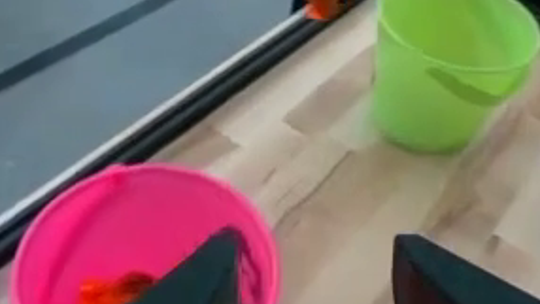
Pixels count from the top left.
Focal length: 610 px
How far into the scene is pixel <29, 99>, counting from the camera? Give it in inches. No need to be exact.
70 inches
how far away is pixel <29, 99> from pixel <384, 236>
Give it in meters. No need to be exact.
1.51 meters
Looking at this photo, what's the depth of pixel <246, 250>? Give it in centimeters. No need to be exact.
38 centimeters
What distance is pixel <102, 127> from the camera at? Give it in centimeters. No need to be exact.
172 centimeters
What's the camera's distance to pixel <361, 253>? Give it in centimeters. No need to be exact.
50 centimeters
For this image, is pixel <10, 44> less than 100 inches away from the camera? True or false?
true
